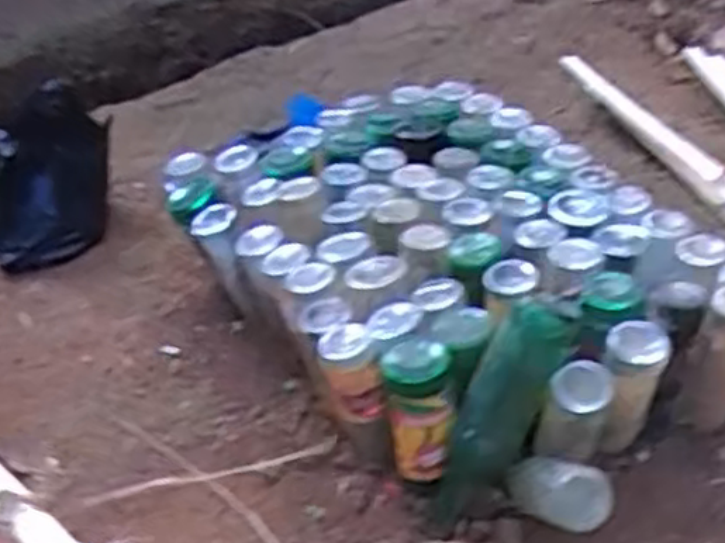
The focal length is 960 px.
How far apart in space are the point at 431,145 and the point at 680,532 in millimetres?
619

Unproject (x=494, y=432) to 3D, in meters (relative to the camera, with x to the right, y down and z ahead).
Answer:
(0.137, 0.167, 0.995)

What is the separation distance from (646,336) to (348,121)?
0.640 m

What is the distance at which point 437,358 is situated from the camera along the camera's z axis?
0.978 meters

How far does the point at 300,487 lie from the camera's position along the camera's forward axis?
1124mm

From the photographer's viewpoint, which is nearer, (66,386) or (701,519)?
(701,519)

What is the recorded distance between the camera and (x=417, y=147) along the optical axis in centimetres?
136.2

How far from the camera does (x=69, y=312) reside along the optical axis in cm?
146.4

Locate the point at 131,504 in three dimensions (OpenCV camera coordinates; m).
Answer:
(-0.281, 0.283, 1.154)

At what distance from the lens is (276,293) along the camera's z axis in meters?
1.191

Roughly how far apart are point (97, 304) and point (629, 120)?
972mm

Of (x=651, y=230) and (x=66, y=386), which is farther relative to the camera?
(x=66, y=386)

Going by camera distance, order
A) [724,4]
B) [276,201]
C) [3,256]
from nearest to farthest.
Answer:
[276,201] → [3,256] → [724,4]

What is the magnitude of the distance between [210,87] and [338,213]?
3.364 feet

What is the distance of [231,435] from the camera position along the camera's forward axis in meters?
1.209

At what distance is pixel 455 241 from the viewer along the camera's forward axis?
1.153 meters

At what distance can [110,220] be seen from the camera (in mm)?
1700

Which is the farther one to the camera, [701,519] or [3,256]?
[3,256]

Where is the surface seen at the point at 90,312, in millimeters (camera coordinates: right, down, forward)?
(-422, 64, 1476)

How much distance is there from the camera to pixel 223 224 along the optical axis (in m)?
1.244

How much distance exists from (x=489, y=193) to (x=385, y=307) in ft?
0.825

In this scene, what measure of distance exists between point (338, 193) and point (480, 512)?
0.492 meters

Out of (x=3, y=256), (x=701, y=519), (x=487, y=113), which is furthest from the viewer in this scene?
(x=3, y=256)
